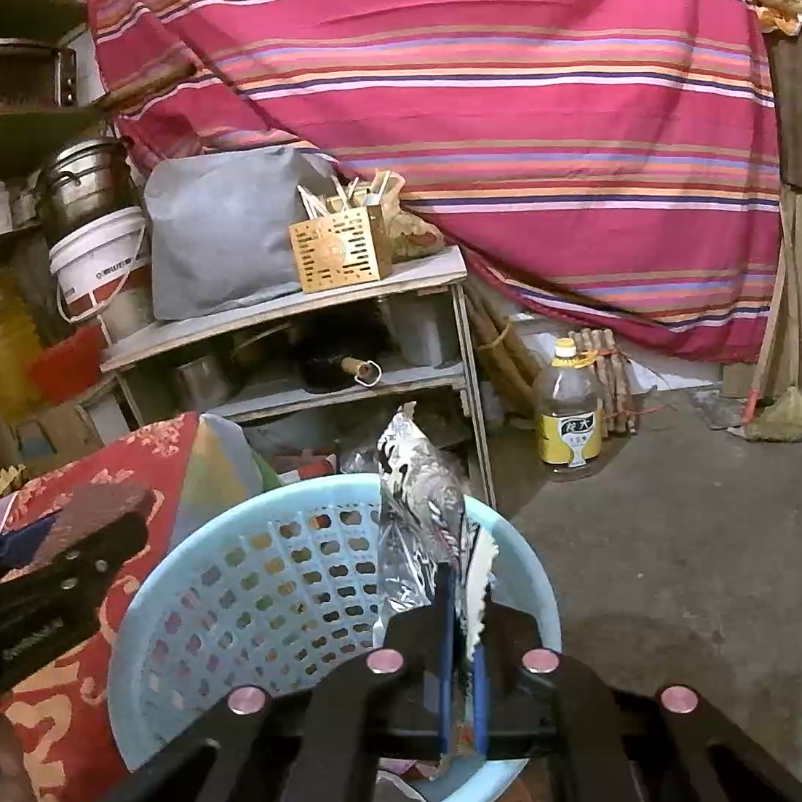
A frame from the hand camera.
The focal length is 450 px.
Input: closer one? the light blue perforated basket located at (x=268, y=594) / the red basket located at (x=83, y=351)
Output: the light blue perforated basket
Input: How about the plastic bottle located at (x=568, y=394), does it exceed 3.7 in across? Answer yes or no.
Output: yes
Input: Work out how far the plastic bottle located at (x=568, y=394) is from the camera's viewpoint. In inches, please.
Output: 39.0 in
